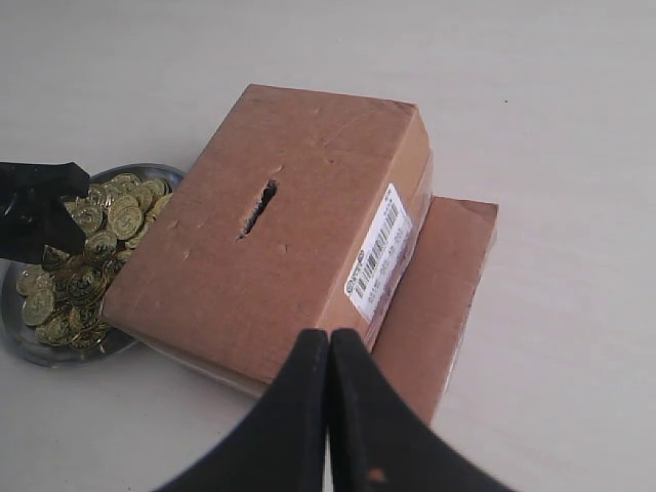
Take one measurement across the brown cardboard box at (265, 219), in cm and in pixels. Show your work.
Actual size ≈ 15.5 cm
Edges: (182, 184), (399, 276)
Size in pixels = √((399 − 182)² + (276 − 184)²) = 236 px
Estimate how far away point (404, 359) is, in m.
0.34
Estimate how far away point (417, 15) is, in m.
0.54
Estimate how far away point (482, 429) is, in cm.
30.7
